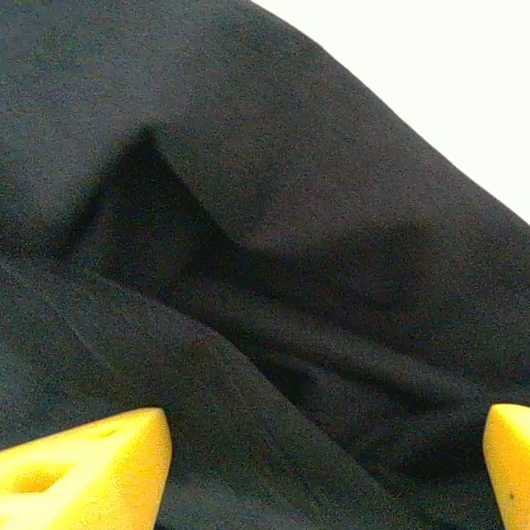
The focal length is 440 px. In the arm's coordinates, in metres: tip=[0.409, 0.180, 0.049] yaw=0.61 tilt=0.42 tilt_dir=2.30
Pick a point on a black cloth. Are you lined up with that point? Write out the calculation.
Black cloth: at (219, 240)
Where the gripper would land: (328, 401)
Error right in the picture ~ -0.026 m
Error up in the picture ~ 0.041 m
Picture right, in the arm's axes = (cos(yaw), sin(yaw)) = (cos(0.61), sin(0.61)) = (0.820, 0.573)
Picture up, in the arm's axes = (-sin(yaw), cos(yaw)) = (-0.573, 0.820)
Move = error right * picture right + error up * picture up = -0.026 * (0.820, 0.573) + 0.041 * (-0.573, 0.820) = (-0.045, 0.019) m
Goal = tip + move = (0.409, 0.180) + (-0.045, 0.019) = (0.364, 0.199) m
Distance to move = sqrt((-0.045)**2 + 0.019**2) = 0.049 m
Lined up (within 0.02 m)? 0.049 >= 0.02, so no
